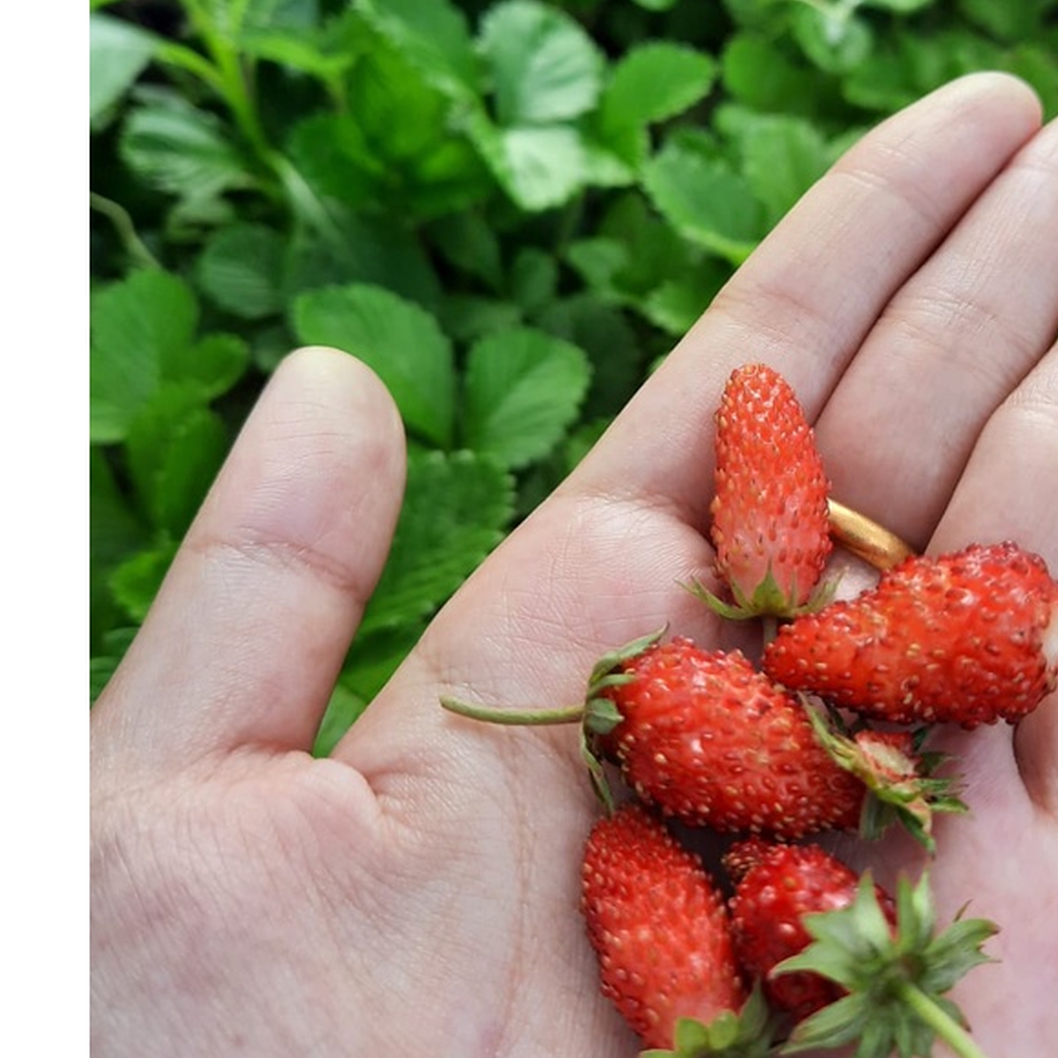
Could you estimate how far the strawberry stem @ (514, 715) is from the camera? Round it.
~21 cm
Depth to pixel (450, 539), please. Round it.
~25 cm
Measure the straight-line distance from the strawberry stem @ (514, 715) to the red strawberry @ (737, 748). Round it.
~2 cm
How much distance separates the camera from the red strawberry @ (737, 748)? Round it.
~21 cm
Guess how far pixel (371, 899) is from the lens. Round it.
~21 cm
